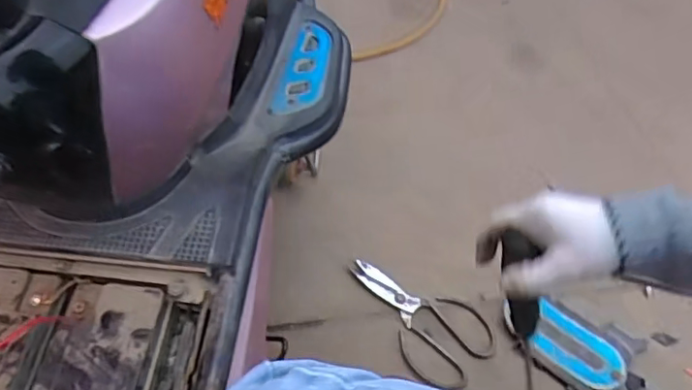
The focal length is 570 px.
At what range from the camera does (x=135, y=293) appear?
1.351 ft

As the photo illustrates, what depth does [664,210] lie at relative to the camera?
1.406 ft

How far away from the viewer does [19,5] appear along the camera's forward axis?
273mm

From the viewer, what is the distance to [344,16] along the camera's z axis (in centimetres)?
136.4

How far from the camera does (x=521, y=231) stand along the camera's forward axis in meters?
0.469

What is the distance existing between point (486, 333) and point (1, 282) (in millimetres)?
552

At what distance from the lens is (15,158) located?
0.301 metres

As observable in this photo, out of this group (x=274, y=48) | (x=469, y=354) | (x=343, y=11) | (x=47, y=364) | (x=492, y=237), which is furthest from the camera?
(x=343, y=11)

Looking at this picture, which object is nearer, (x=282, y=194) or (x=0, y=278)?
(x=0, y=278)

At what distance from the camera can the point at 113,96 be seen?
1.054 ft

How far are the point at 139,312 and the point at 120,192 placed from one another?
8.8 centimetres

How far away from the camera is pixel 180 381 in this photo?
38.8cm

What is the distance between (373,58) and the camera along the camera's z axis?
42.70 inches

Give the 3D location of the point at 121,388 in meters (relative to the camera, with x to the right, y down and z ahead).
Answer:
(-0.150, 0.129, 0.374)

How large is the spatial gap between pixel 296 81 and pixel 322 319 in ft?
1.089

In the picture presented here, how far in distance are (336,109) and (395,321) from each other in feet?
1.031

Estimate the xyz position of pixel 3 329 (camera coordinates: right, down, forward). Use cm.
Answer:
(-24.7, 9.7, 39.6)

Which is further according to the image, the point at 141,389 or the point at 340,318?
the point at 340,318

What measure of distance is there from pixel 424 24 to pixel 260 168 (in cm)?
73.1

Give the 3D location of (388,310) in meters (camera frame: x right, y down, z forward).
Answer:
(0.054, 0.151, 0.762)

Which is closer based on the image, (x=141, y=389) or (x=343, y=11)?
(x=141, y=389)

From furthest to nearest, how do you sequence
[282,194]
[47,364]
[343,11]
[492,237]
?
[343,11], [282,194], [492,237], [47,364]

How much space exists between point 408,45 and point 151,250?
31.42 inches
